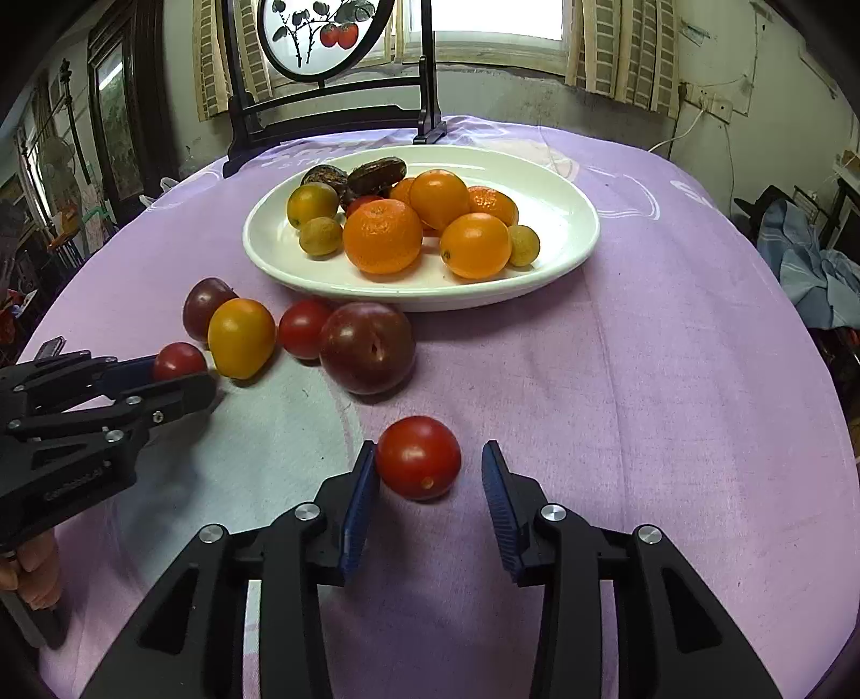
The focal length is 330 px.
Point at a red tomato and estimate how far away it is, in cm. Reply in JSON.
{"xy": [416, 452], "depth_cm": 10.7}
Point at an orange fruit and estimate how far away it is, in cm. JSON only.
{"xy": [383, 234], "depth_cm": 16.4}
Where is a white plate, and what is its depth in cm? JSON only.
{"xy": [565, 222], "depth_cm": 21.9}
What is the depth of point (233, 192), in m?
0.333
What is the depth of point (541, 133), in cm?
40.1
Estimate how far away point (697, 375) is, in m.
0.142
